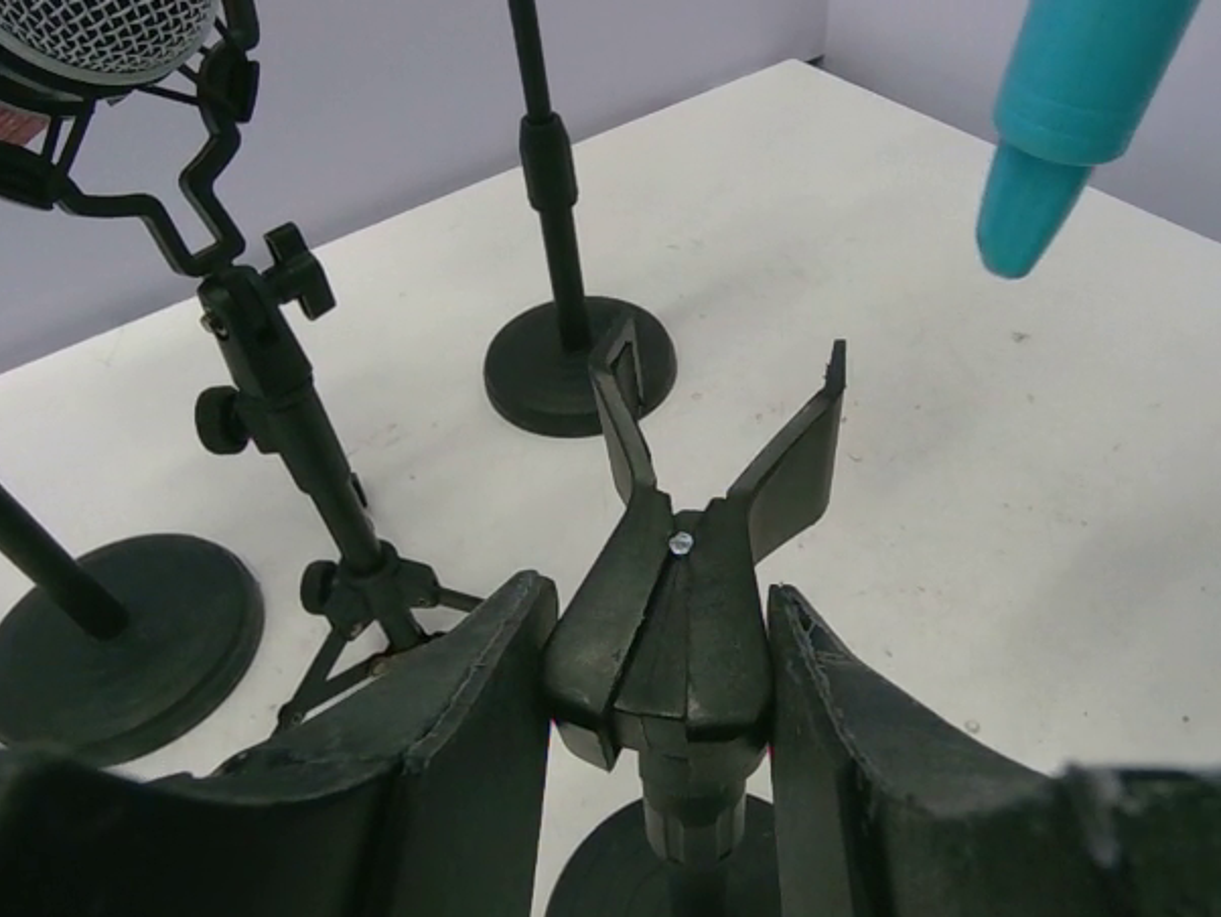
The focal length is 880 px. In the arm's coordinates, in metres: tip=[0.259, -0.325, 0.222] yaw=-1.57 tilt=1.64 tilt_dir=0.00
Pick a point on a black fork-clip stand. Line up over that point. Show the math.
Black fork-clip stand: at (690, 589)
Where the gripper would land: (662, 597)
Gap right in the picture ~ 0.005 m
Gap up in the picture ~ -0.007 m
Picture right, in the arm's axes = (cos(yaw), sin(yaw)) = (cos(-1.57), sin(-1.57)) = (0.001, -1.000)
Picture up, in the arm's axes = (-sin(yaw), cos(yaw)) = (1.000, 0.001)
Move = gap right * picture right + gap up * picture up = 0.005 * (0.001, -1.000) + (-0.007) * (1.000, 0.001) = (-0.007, -0.005) m
Goal = tip + move = (0.259, -0.325) + (-0.007, -0.005) = (0.252, -0.330) m
Distance to move = sqrt((-0.007)**2 + (-0.005)**2) = 0.009 m
Lined up to begin with (within 0.02 m)? 0.009 < 0.02, so yes
